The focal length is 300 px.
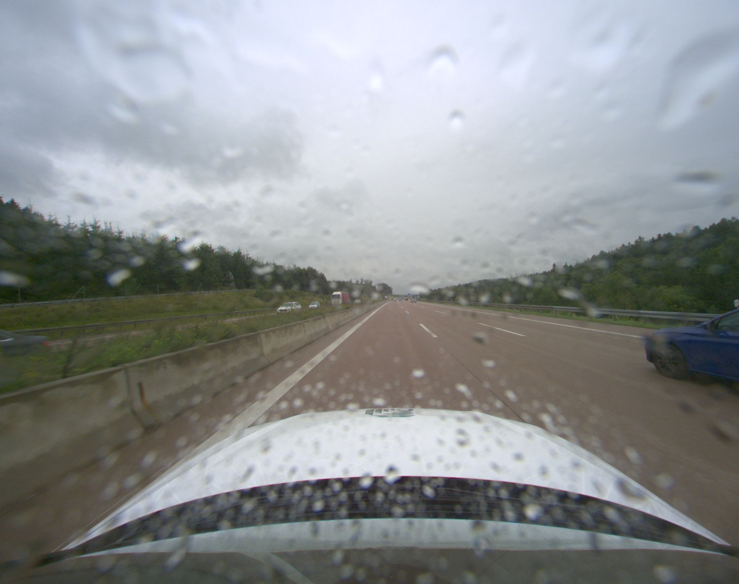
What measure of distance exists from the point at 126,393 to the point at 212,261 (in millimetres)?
72605

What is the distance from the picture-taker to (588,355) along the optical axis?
23.2 ft

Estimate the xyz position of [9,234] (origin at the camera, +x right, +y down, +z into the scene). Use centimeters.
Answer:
(-3608, -570, 3209)

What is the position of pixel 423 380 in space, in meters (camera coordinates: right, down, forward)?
(1.02, 1.61, 5.42)

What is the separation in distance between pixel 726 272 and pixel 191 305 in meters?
76.9

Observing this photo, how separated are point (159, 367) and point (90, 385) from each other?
876 millimetres

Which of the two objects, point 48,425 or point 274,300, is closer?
point 48,425

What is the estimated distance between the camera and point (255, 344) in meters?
6.75

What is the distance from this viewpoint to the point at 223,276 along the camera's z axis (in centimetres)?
7809

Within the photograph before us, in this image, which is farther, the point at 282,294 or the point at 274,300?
the point at 282,294

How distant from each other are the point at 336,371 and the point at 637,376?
5724mm

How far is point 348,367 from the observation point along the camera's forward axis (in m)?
6.62

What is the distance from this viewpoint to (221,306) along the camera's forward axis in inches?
1876

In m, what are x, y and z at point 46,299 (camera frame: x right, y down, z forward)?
(-33.64, 0.85, 33.01)

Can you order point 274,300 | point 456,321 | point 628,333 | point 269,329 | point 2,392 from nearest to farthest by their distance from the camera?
point 2,392 → point 269,329 → point 628,333 → point 456,321 → point 274,300

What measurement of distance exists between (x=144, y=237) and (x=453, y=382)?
6444cm

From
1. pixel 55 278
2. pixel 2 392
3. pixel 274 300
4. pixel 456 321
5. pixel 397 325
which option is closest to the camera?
pixel 2 392

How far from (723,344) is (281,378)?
7394 millimetres

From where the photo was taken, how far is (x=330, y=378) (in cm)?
563

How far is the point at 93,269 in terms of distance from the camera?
39.1 meters

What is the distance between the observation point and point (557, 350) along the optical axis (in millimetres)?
7971

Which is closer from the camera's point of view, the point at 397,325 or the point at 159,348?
the point at 159,348

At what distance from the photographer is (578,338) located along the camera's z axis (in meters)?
10.00
